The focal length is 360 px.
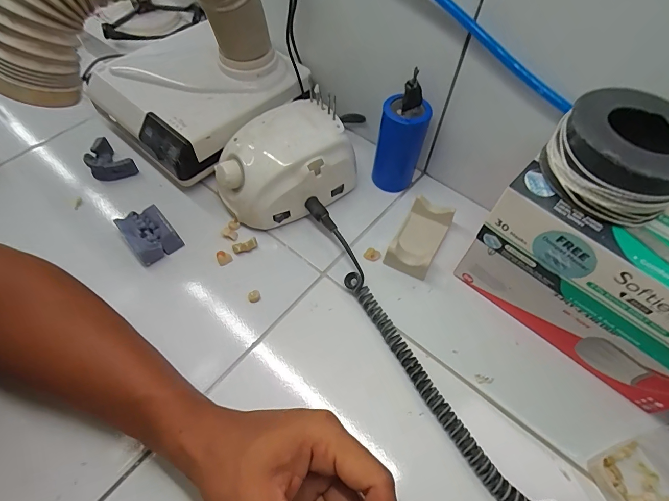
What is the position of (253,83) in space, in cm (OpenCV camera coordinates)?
(-9.4, -19.3, 41.7)

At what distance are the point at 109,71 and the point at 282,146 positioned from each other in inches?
8.70

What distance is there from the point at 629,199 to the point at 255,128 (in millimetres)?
322

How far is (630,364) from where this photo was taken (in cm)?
28.9

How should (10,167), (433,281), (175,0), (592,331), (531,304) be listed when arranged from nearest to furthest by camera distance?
(592,331)
(531,304)
(433,281)
(10,167)
(175,0)

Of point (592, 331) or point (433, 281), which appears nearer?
point (592, 331)

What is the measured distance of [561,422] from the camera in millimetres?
322

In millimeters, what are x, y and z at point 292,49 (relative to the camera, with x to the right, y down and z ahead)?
(-49, -237, 426)

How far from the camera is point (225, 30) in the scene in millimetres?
379

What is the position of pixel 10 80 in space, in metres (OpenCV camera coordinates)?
(-0.236, -0.124, 0.264)

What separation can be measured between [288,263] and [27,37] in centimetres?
27.7

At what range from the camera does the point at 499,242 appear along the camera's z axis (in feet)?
0.93

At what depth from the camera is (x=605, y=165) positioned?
0.21 meters

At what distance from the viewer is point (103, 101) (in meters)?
0.41

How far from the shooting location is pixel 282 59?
434 millimetres

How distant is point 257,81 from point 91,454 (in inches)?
15.50

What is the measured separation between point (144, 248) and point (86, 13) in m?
0.20

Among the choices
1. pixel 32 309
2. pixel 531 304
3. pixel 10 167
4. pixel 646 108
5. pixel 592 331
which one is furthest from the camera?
pixel 10 167

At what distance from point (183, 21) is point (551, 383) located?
24.78 inches

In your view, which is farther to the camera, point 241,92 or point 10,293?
point 241,92

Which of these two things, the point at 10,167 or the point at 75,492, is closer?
the point at 75,492

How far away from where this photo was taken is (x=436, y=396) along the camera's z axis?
310 mm

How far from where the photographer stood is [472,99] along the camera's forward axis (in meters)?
0.38
